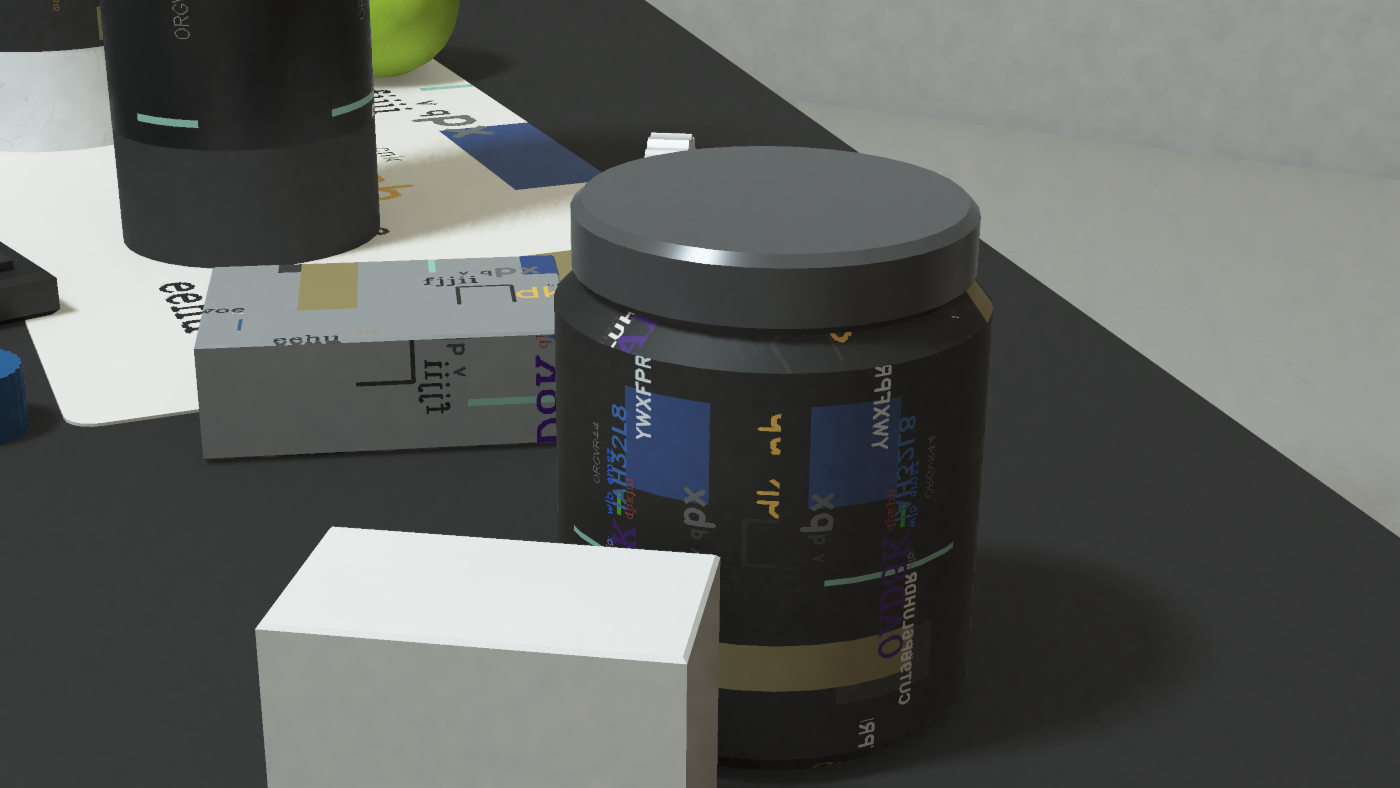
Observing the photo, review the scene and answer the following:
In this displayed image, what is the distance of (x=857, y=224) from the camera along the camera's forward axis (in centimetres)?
36.3

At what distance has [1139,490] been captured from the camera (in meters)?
0.51

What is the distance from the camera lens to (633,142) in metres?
0.83

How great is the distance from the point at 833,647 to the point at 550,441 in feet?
0.57

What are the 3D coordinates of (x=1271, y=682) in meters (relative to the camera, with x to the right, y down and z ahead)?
(0.119, 0.060, 0.419)

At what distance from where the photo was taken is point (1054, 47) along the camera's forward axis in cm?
425.7

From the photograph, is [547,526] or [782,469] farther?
[547,526]

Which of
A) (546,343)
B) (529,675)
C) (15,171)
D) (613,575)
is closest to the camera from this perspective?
(529,675)

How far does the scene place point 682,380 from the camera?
0.35 m

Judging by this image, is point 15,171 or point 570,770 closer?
point 570,770

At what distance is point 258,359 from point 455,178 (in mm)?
272

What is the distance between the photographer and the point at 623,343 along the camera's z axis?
0.36 metres

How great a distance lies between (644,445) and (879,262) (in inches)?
2.11

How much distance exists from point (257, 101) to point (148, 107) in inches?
1.44

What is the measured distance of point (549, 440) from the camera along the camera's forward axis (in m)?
0.53

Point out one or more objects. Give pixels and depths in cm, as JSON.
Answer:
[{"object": "box", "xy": [377, 356], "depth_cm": 51.4}]

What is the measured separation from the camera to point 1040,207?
379.9cm

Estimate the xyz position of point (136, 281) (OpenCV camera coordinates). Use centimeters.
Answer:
(-18.2, -3.6, 65.2)
